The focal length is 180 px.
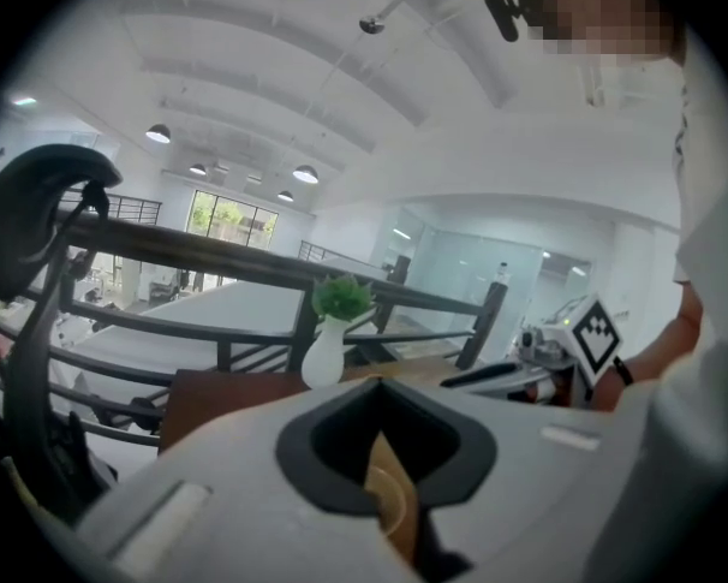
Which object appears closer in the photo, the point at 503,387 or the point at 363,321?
the point at 503,387

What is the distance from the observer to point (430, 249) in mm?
4446

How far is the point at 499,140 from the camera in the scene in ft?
4.599

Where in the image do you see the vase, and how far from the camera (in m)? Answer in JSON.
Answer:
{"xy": [323, 357], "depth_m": 0.399}

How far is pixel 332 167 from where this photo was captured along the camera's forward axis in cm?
459.9

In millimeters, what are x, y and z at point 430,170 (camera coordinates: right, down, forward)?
(941, -1751, 2211)

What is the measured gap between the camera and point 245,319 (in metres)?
1.804

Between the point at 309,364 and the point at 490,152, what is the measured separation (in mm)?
2634

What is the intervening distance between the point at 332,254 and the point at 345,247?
49.3 centimetres

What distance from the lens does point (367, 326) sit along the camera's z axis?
2711 millimetres

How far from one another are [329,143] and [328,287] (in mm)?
5107

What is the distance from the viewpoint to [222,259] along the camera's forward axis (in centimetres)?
34.5

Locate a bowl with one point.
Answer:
[393,500]

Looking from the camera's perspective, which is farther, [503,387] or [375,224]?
[375,224]

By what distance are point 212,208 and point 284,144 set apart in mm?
3523

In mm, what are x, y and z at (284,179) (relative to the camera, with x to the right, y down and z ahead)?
(-2918, -4009, 5661)

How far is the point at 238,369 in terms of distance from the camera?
184.1 centimetres

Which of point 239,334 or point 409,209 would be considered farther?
point 409,209

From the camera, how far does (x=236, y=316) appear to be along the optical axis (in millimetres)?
1743
